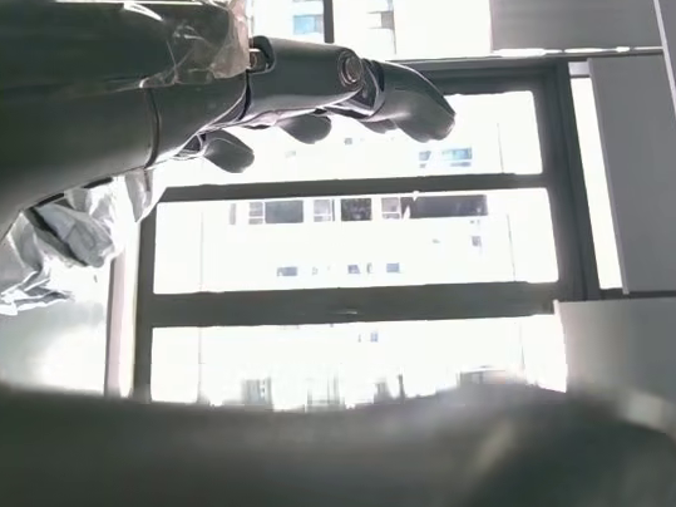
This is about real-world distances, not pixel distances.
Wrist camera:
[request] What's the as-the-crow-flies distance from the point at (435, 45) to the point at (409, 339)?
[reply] 111 cm
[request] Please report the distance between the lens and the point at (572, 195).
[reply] 201 cm
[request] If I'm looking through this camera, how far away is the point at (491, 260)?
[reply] 197 cm
